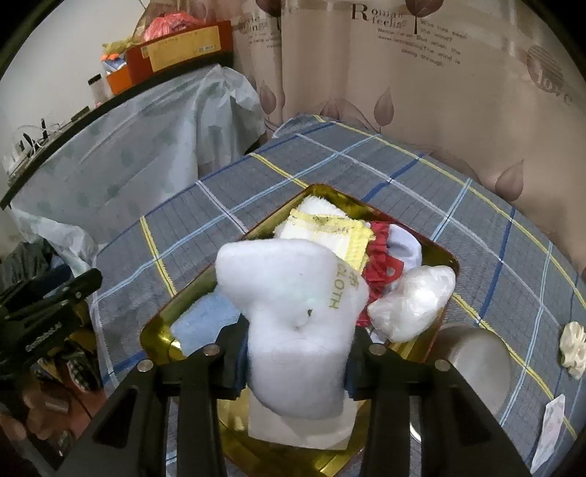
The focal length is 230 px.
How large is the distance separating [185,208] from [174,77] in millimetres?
523

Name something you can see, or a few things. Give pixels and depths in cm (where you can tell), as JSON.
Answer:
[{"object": "round metal lid", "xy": [475, 356]}, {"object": "tray", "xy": [158, 330], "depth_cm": 15.6}]

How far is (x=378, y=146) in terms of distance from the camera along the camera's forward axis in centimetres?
36.9

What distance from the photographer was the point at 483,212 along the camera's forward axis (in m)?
0.256

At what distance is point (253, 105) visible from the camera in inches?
24.67

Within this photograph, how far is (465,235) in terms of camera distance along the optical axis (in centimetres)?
23.5

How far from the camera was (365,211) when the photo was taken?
0.697ft

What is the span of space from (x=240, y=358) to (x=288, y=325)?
2.3 cm

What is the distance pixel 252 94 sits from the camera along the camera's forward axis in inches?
23.81

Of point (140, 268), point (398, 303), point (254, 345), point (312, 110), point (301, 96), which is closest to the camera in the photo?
point (254, 345)

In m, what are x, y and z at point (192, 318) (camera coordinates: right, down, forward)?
(-0.081, 0.056, 0.163)

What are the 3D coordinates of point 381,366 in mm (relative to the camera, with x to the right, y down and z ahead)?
(32, 42, 69)

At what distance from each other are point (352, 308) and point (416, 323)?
0.080 metres

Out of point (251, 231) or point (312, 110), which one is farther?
point (312, 110)

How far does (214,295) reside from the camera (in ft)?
0.589

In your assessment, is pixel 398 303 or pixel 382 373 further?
pixel 398 303

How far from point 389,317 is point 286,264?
103mm

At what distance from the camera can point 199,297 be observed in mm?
179
